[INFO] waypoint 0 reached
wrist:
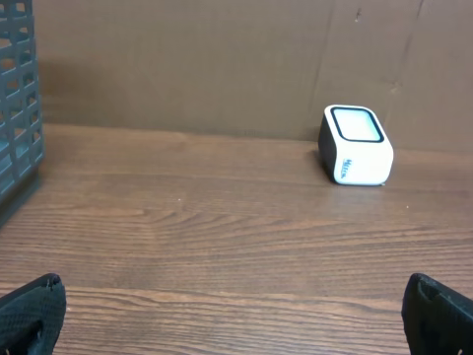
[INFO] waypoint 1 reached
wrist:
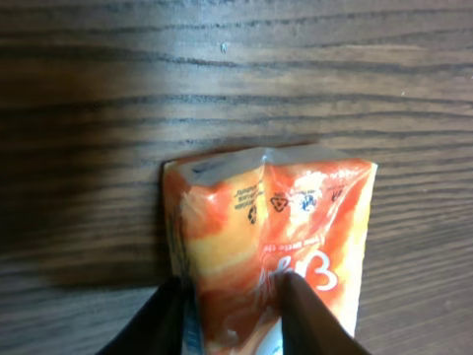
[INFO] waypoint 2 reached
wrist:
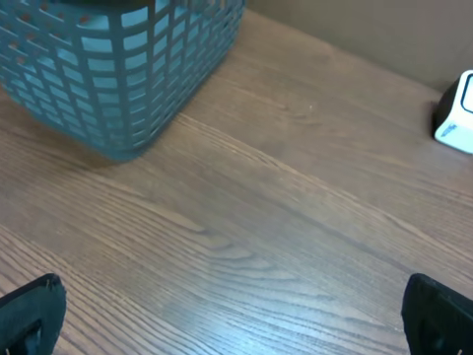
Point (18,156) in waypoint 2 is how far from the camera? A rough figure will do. 426 millimeters
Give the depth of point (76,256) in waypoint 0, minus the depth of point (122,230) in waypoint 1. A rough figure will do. 229 millimeters
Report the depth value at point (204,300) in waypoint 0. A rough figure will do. 290 millimeters
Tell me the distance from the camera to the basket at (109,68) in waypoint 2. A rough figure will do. 291 millimeters
